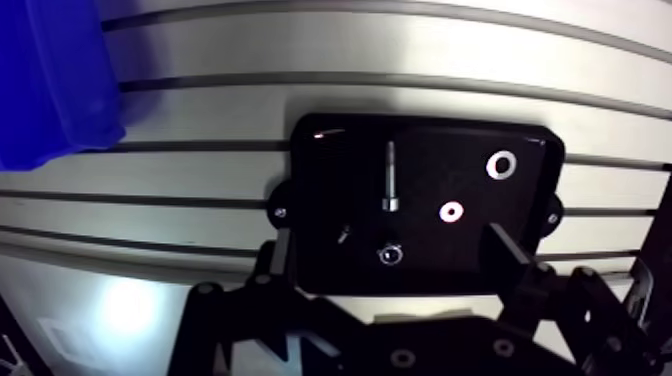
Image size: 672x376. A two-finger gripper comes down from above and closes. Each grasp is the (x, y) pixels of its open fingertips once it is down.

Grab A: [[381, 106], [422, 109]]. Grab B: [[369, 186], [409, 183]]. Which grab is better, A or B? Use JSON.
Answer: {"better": "B", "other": "misses"}

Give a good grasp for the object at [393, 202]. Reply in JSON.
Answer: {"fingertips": [[366, 180], [413, 174]]}

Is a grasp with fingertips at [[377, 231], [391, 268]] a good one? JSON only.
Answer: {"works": true}

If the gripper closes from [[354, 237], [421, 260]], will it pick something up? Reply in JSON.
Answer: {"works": true}

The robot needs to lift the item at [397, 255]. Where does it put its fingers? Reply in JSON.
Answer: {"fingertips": [[364, 252], [415, 244]]}

